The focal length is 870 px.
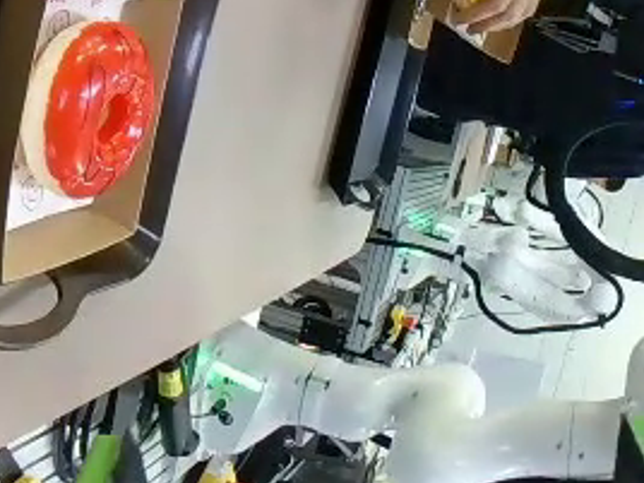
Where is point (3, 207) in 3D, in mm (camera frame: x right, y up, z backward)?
(-148, 13, -386)

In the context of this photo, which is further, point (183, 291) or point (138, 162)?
point (183, 291)

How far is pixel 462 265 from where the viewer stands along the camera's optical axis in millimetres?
2794

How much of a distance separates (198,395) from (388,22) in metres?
0.550

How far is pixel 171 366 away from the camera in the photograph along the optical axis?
1048mm

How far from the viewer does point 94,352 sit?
0.578 meters

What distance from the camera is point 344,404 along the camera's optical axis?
121.8cm

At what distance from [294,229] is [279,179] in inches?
4.44

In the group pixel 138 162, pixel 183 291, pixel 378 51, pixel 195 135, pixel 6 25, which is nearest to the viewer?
pixel 6 25

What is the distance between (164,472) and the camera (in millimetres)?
1196

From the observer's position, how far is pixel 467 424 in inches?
46.17

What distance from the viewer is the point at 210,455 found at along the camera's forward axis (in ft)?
4.281

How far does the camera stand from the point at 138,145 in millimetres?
464

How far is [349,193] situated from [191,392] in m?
0.332

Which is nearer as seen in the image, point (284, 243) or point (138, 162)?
point (138, 162)

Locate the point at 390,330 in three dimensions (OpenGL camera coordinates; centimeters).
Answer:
(22.4, -29.7, -287.9)

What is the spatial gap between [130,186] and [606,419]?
811 mm

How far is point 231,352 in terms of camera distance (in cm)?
125.5

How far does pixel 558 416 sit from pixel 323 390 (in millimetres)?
330

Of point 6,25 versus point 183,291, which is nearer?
point 6,25

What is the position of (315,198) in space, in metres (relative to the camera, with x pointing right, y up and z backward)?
(-0.007, 0.050, -1.012)

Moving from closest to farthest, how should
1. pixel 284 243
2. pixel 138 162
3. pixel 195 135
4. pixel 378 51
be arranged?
pixel 138 162 → pixel 195 135 → pixel 284 243 → pixel 378 51

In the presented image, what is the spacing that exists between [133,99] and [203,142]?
0.208 meters
